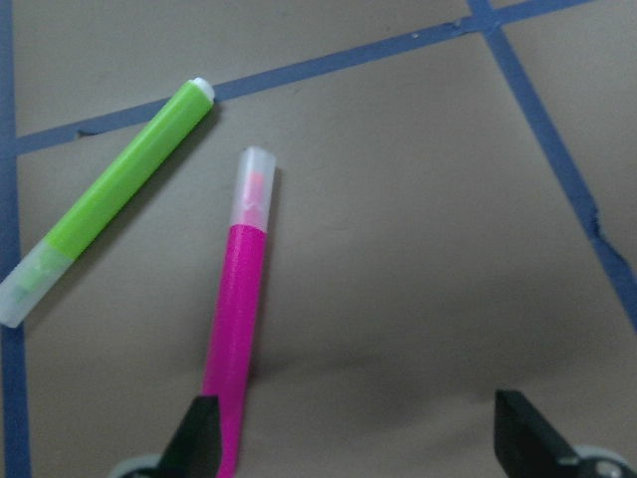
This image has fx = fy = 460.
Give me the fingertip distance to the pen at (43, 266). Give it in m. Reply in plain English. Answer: The pen at (43, 266) is 0.135m away.
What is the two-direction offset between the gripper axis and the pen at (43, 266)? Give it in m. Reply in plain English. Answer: The gripper should go 0.124m to the left and 0.043m up.
